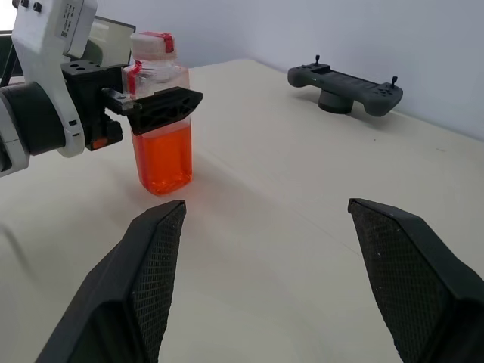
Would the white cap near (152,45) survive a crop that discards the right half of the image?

Yes

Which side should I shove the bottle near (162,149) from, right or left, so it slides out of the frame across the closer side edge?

Right

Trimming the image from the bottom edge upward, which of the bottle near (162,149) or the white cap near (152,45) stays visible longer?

The white cap

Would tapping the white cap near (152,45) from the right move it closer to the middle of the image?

No

